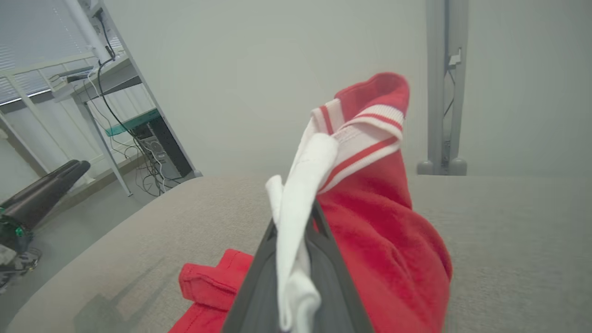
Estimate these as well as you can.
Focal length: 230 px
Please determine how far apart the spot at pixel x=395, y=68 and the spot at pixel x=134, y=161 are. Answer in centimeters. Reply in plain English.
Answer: Roughly 237.2 centimeters in a straight line.
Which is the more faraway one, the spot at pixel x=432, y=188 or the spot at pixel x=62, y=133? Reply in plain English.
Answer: My answer is the spot at pixel x=62, y=133.
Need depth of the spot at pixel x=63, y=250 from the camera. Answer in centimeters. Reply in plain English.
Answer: That's 122.3 centimeters.
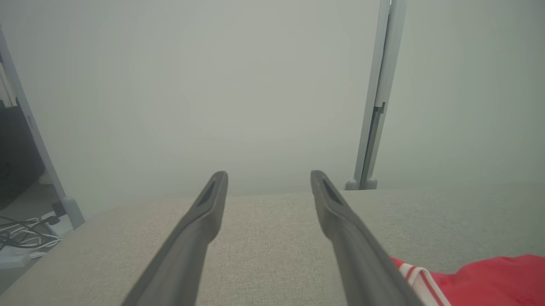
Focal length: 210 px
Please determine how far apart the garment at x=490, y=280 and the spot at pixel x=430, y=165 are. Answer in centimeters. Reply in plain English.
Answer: Roughly 66.7 centimeters in a straight line.
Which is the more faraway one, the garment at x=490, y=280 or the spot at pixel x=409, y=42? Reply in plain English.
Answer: My answer is the spot at pixel x=409, y=42.
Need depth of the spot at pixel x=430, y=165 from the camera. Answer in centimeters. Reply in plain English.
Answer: That's 74.2 centimeters.
